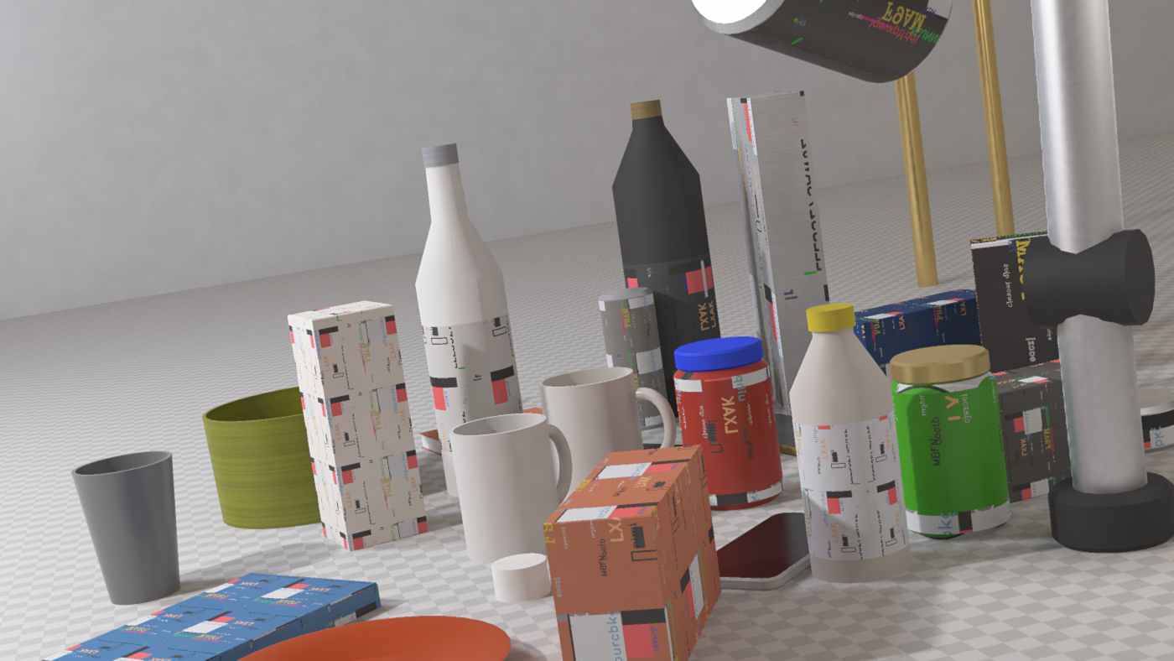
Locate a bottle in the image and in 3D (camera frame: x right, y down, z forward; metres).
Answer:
[462, 312], at (-0.105, -0.015, 1.454)

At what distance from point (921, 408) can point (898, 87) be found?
4.174 feet

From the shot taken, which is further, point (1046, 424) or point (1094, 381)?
point (1046, 424)

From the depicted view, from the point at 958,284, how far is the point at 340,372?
122.8cm

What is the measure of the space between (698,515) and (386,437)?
1.231 ft

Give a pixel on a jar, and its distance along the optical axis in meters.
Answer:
[730,419], 1.293 meters

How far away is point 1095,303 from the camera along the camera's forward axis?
3.460 ft

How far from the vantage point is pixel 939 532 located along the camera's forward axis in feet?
3.759

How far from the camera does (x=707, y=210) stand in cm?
426.1

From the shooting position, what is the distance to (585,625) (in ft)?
3.121

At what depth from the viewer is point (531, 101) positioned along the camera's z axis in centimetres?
425.7

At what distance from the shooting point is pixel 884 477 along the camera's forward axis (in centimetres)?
108.1

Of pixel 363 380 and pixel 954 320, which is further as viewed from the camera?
pixel 954 320

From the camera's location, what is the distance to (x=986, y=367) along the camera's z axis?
3.749ft

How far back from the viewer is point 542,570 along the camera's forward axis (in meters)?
1.154

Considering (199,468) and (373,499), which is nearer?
(373,499)

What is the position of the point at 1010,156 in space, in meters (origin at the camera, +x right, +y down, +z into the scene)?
(1.134, -0.466, 4.606)

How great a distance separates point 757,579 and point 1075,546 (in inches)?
7.90

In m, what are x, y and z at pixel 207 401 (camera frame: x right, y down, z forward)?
(-0.498, 0.093, 2.253)
